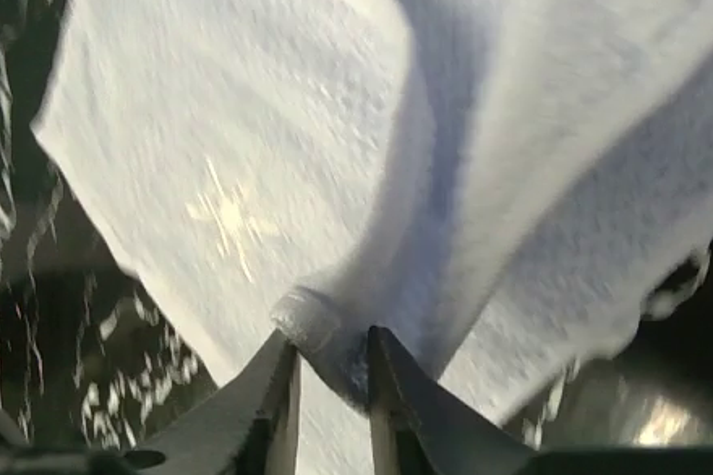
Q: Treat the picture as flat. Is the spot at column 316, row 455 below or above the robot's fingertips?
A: below
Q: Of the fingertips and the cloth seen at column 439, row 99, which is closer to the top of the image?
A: the cloth seen at column 439, row 99
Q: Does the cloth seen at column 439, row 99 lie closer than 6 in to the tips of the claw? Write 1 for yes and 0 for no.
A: 1
